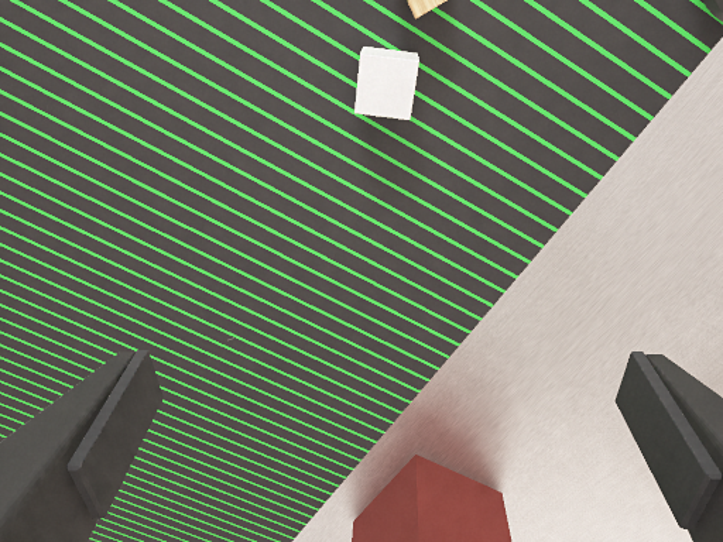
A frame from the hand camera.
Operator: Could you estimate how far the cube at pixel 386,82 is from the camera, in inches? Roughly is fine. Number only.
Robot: 14
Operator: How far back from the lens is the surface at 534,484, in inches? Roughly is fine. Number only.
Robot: 77
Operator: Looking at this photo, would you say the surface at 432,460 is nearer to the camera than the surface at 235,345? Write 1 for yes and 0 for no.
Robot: 0
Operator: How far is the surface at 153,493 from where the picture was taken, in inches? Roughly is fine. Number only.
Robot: 26
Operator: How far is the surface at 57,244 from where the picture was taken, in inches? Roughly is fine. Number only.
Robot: 19
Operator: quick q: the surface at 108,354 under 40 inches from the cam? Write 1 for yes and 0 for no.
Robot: 1
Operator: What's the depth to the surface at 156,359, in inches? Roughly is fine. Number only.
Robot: 22
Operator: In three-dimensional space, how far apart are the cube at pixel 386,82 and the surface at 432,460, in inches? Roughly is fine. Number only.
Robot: 70
